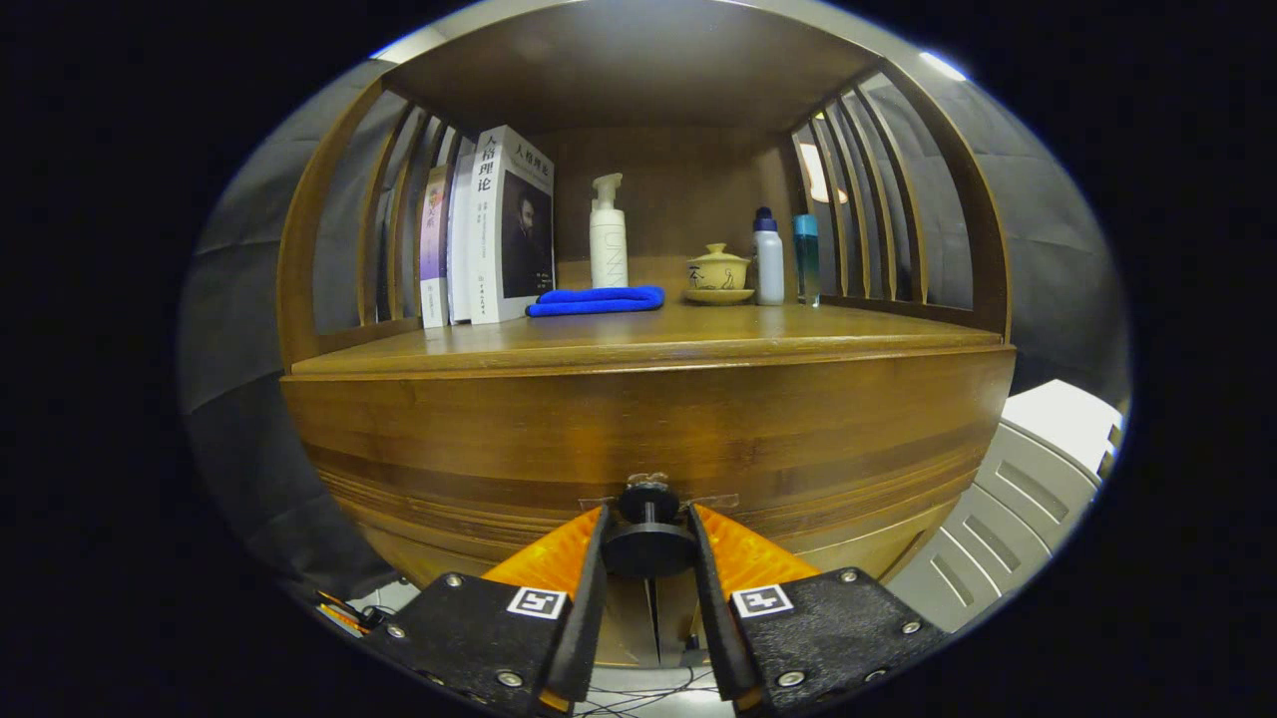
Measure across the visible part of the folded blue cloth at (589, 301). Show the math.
Real size ≈ 13.7 cm
Edges: (530, 305), (665, 297)
Size in the image = √((665 - 530)² + (305 - 297)²) = 135 px
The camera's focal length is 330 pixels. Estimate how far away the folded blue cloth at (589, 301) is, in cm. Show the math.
Depth = focal length · real size / size in the image = 330 · 13.7 / 135 = 33.5 cm
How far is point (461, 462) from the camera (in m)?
0.129
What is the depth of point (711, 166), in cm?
40.8
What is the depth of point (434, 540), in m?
0.140
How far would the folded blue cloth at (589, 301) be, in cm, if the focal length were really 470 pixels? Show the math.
Depth = focal length · real size / size in the image = 470 · 13.7 / 135 = 47.7 cm
